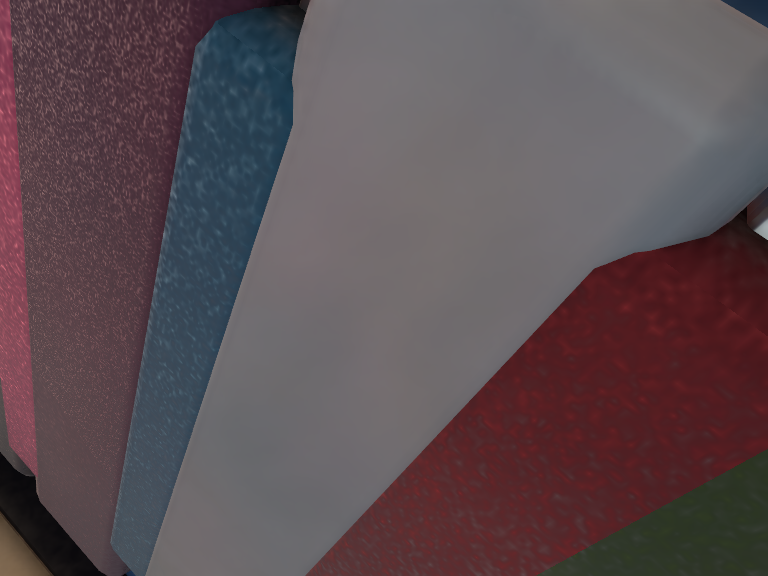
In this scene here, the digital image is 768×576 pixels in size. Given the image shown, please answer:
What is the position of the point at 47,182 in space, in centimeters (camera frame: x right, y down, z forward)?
(-38.6, -12.1, 58.9)

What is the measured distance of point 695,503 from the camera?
0.31 metres

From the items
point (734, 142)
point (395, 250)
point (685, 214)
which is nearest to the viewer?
point (734, 142)

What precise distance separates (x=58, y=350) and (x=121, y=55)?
1.716 feet

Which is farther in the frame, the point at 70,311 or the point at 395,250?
the point at 70,311

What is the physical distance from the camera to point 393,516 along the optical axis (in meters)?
0.48

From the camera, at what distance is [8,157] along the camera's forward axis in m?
0.62

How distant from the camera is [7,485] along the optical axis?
5.938 feet

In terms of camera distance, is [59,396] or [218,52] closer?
[218,52]

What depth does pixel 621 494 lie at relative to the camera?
0.34 metres

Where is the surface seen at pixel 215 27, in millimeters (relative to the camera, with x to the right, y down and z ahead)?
(-123, -190, 375)

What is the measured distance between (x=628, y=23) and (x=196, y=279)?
16.32 inches

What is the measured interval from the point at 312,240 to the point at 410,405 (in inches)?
6.00

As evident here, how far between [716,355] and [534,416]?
11.9 cm

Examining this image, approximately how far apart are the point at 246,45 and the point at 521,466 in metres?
0.36

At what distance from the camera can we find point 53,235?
2.078 feet

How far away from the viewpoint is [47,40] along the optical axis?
1.580 feet

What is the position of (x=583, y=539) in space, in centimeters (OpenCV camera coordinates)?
(14.4, 18.1, 37.0)

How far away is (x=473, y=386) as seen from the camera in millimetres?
371

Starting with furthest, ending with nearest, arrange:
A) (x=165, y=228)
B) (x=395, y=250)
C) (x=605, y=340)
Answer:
(x=165, y=228)
(x=395, y=250)
(x=605, y=340)

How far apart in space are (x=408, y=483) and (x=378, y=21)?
362 mm

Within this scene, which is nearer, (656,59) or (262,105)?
(656,59)

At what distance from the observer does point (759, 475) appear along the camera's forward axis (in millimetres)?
284
